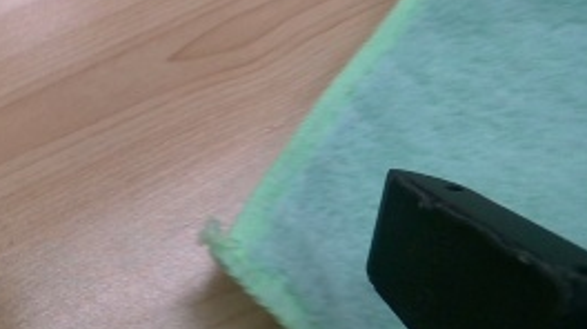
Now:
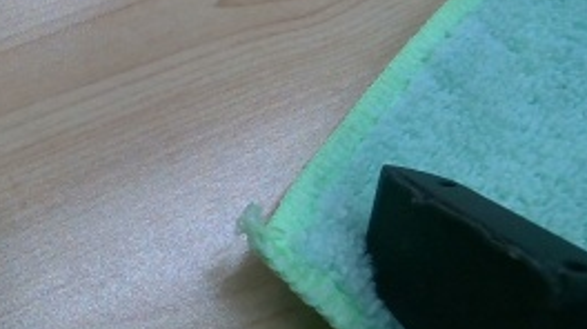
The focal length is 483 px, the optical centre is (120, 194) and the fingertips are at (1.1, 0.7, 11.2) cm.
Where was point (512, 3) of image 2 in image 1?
[420, 42]
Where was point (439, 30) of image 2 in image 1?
[359, 68]
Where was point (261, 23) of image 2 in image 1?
[206, 73]
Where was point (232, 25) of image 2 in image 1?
[182, 77]
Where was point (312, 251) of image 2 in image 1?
[263, 258]
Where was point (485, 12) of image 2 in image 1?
[398, 51]
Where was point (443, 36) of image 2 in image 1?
[363, 73]
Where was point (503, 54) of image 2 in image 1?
[412, 88]
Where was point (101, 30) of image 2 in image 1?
[71, 89]
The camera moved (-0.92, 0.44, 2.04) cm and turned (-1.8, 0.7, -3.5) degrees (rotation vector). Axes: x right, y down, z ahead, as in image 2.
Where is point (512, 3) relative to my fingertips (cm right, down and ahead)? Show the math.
In image 1: (420, 42)
Lens distortion: small
Without the rotation = (420, 42) rotated by (1.8, -0.7, 3.5) degrees = (424, 45)
Disparity in x = 424 - 512 = -88 px
Pixels from centre = 424 - 120 = 304 px
Depth = (focal length * move right - pixels from centre * move ahead) / disparity = (483 * (-0.92) - 304 * 2.04) / (-88) = (-444.36 - 620.16) / (-88) = -1064.52 / (-88) = 12.1 cm
Right of the camera ~ 10.0 cm
Down from the camera ~ -4.8 cm
Offset = (right, down, depth) - fingertips = (10.0, -4.8, 12.1) - (1.1, 0.7, 11.2) = (8.9, -5.5, 0.9) cm
Would the fingertips close on that exact spot? no
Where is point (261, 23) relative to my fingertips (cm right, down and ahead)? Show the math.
In image 1: (206, 73)
Lens distortion: small
Without the rotation = (206, 73) rotated by (1.8, -0.7, 3.5) degrees = (208, 62)
Disparity in x = 208 - 261 = -53 px
Pixels from centre = 208 - 120 = 88 px
Depth = (focal length * move right - pixels from centre * move ahead) / disparity = (483 * (-0.92) - 88 * 2.04) / (-53) = (-444.36 - 179.52) / (-53) = -623.88 / (-53) = 11.8 cm
Right of the camera = (x - centre x) * depth / focal length = (261 - 120) * 11.8 / 483 = 3.4 cm
Down from the camera = (y - centre y) * depth / focal length = (23 - 194) * 11.8 / 483 = -4.2 cm
Offset = (right, down, depth) - fingertips = (3.4, -4.2, 11.8) - (1.1, 0.7, 11.2) = (2.3, -4.9, 0.6) cm
Would the fingertips close on that exact spot? no
